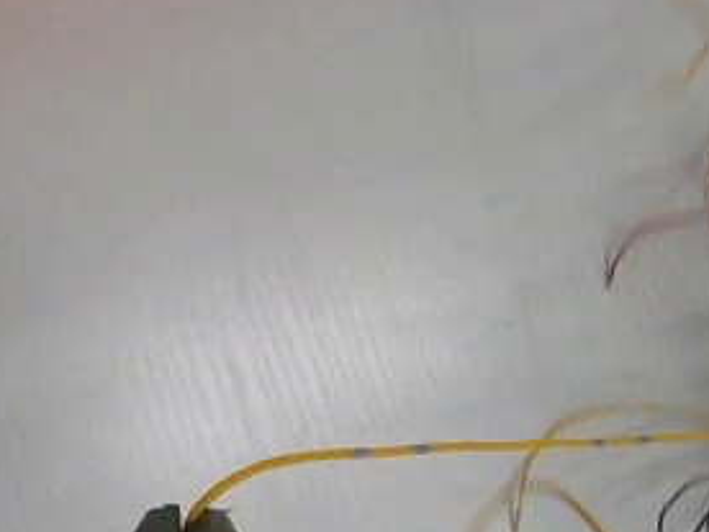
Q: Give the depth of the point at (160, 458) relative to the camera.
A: 0.320 metres
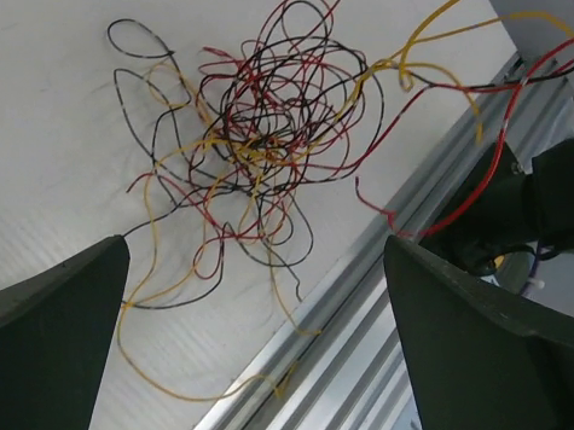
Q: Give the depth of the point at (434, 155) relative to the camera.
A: 0.476 metres
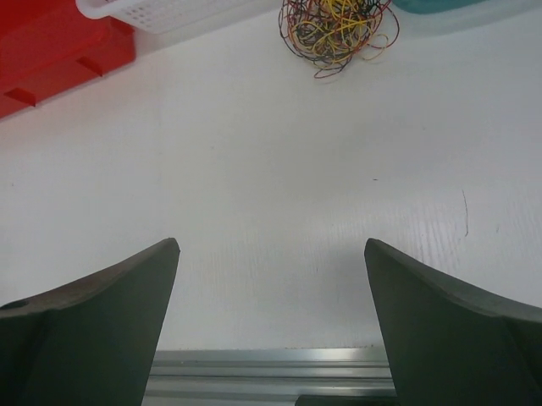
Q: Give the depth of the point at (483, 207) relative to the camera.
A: 0.348 metres
